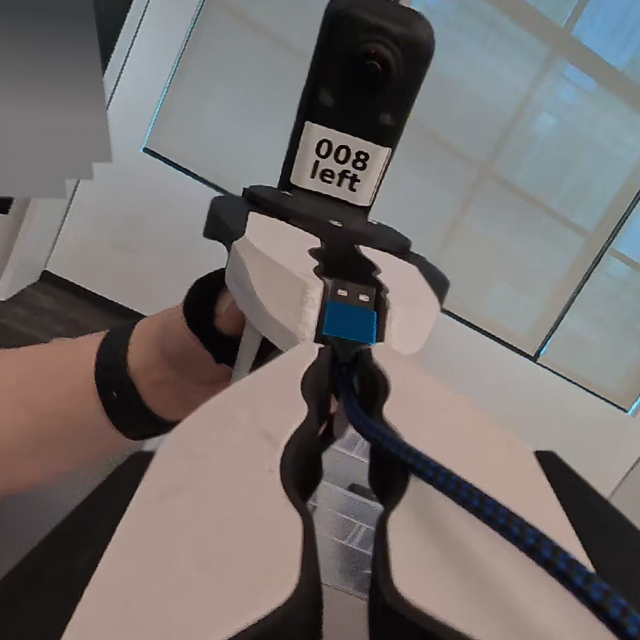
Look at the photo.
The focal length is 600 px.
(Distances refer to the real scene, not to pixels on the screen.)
* **the point at (30, 438)–the point at (307, 196) distance:** 22.6 centimeters
* **more distant: the point at (51, 611) or the point at (163, 365):** the point at (163, 365)
* **farther one between the point at (593, 97) and the point at (52, 591):** the point at (593, 97)
* **measured depth of the point at (30, 438):** 36.4 centimeters
* **the point at (307, 196) range from camera:** 28.3 centimeters
* **the point at (52, 591) to the point at (633, 26) straight line:** 348.7 centimeters
* **the point at (633, 26) z distance from camera:** 289.8 centimeters
